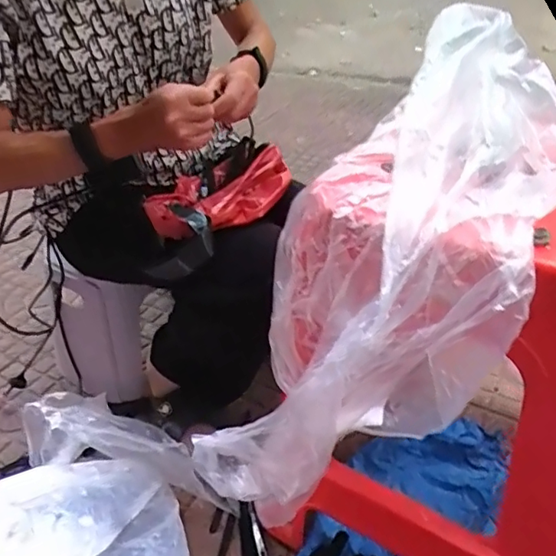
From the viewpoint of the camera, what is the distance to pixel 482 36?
19.81 inches

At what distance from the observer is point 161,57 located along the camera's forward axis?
0.823 meters

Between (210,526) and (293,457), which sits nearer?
(293,457)

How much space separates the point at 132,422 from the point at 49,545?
22.2 cm

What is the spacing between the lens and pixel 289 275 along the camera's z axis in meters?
0.548

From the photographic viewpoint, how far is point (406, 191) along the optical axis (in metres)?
0.452

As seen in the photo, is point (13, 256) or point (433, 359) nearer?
point (433, 359)

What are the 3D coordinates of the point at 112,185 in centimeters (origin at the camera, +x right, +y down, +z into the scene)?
(-23.5, -13.2, 79.1)

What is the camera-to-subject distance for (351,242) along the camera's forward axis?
0.481 meters

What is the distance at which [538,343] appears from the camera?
0.419 metres

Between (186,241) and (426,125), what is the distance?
33.6 centimetres

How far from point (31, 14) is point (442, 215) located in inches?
25.22

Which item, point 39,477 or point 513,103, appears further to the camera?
point 39,477

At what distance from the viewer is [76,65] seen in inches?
29.47

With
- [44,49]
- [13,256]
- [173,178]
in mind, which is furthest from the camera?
[13,256]

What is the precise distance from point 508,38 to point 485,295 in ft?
0.948

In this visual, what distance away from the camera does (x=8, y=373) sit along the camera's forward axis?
1097mm

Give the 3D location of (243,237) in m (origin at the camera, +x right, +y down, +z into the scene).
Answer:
(-0.045, -0.052, 0.716)

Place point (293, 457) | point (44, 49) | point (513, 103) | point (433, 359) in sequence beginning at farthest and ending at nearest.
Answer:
point (44, 49)
point (293, 457)
point (513, 103)
point (433, 359)

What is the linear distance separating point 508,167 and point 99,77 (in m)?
0.573

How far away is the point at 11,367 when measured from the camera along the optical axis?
1.101 m

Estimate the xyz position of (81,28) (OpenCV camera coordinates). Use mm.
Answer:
(-264, -335, 743)

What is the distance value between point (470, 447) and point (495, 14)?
58.9cm
